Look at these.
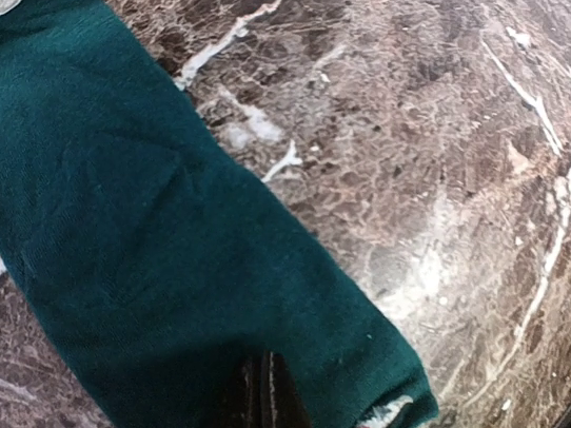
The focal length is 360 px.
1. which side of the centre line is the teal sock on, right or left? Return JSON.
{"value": "left"}
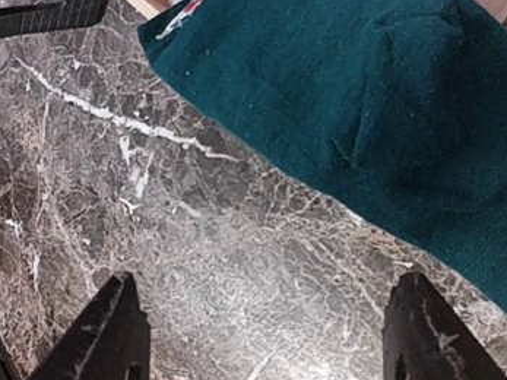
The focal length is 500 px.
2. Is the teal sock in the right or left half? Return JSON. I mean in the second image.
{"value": "right"}
